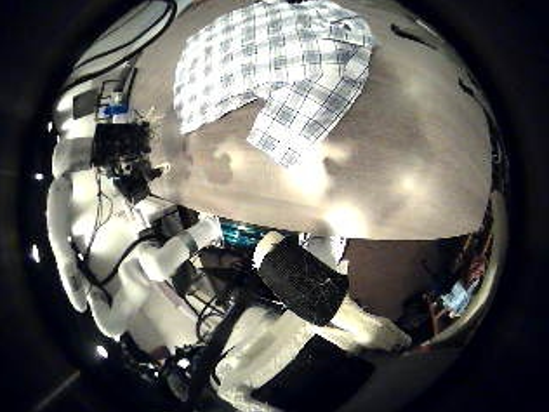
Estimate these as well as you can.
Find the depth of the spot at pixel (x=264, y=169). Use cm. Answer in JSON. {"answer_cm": 27.2}
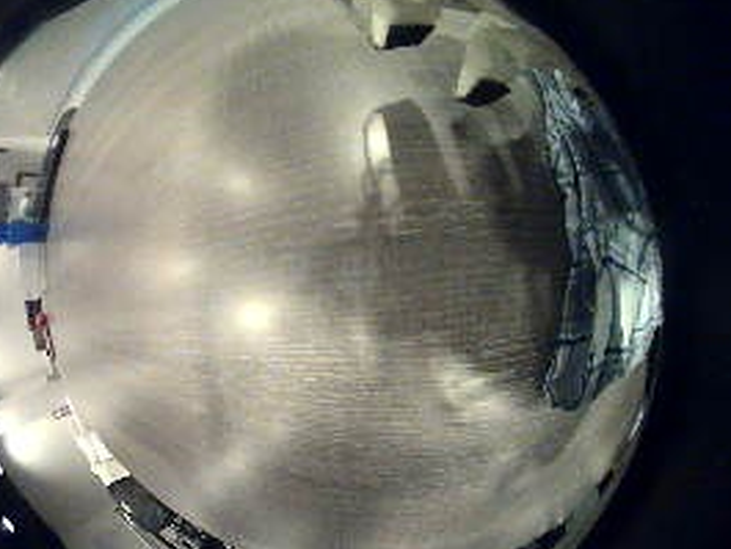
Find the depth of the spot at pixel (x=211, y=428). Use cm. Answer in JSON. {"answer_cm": 7.8}
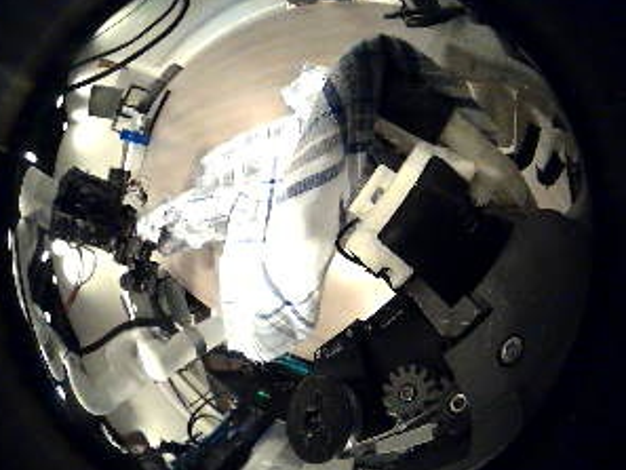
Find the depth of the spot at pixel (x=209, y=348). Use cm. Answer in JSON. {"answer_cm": 36.5}
